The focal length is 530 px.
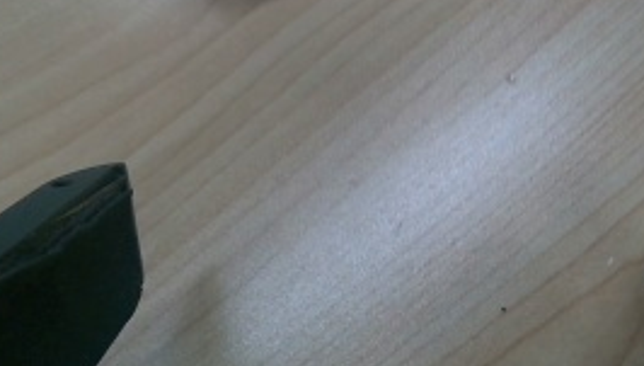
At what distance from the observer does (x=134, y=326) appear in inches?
4.58

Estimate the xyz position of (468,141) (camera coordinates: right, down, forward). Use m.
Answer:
(0.036, -0.010, 0.128)

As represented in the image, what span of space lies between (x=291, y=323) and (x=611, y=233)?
7.5 centimetres

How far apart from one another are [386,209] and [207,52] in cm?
6.7

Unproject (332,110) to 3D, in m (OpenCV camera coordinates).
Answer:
(0.003, -0.018, 0.135)

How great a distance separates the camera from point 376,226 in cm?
12.0

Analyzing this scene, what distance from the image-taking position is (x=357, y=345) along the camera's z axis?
11.0cm

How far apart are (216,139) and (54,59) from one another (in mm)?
54

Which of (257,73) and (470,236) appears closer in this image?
(470,236)

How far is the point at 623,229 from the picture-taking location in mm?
115

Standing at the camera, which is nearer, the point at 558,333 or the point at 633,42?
the point at 558,333

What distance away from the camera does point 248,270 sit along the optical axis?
11.9 cm

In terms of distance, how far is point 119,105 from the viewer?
141 mm

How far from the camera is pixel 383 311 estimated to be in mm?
112

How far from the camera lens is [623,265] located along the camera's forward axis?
111 millimetres

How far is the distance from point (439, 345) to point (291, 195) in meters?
0.048

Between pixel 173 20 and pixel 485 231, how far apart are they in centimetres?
10.3

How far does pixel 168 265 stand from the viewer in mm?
121

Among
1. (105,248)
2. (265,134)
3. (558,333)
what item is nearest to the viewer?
(105,248)

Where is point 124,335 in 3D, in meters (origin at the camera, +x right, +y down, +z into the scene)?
(-0.042, 0.033, 0.116)

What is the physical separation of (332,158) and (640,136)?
0.076 meters

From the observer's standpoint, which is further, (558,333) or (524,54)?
(524,54)

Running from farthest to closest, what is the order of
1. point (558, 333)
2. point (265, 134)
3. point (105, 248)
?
point (265, 134)
point (558, 333)
point (105, 248)
